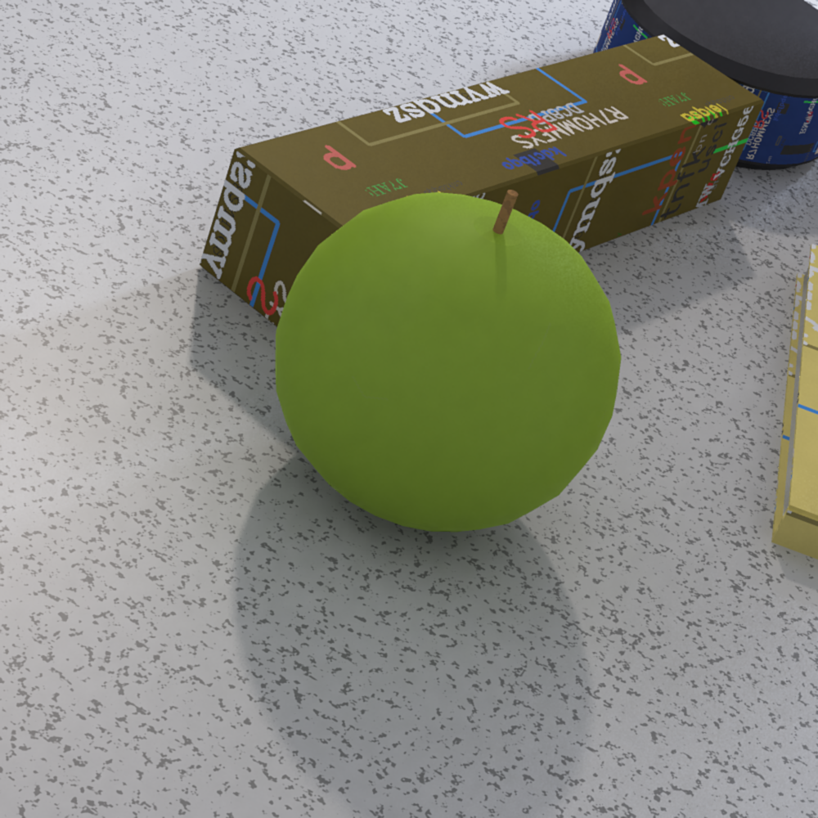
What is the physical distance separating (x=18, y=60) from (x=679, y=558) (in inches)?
9.63

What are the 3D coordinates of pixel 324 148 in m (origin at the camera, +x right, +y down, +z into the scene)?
(-0.022, -0.067, 0.593)

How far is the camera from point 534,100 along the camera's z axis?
654 mm

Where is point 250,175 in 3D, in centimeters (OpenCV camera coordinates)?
(-4.0, -5.9, 57.9)

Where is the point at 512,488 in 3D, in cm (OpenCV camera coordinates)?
(2.3, 1.8, 50.7)

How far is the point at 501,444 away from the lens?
0.498 m

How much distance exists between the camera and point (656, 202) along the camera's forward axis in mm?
688

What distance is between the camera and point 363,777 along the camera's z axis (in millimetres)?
466

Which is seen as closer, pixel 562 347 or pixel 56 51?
pixel 562 347

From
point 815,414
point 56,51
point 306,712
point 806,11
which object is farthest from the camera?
point 806,11

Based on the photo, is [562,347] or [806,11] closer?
[562,347]

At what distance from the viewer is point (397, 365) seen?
493 millimetres

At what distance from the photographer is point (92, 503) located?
51.0cm

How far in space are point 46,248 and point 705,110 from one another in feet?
0.694

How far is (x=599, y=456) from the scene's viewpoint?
587 mm

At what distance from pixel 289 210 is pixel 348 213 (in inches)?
0.61

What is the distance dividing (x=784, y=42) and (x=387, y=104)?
13.9 centimetres

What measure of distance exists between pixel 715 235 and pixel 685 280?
0.115ft

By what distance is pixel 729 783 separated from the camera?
50.0 centimetres

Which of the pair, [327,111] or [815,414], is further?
[327,111]

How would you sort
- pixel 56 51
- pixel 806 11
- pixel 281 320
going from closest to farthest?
1. pixel 281 320
2. pixel 56 51
3. pixel 806 11

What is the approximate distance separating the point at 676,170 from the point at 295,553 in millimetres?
224

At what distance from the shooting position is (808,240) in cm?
72.1
